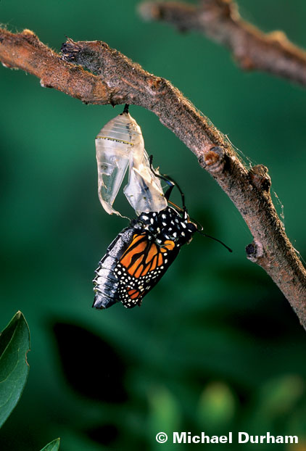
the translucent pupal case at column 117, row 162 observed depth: 145mm.
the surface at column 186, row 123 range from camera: 111mm.
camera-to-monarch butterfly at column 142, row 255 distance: 164mm.
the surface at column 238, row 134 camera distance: 191mm.
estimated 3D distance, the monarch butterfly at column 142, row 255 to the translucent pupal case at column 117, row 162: 30mm.
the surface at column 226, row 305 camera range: 199mm.
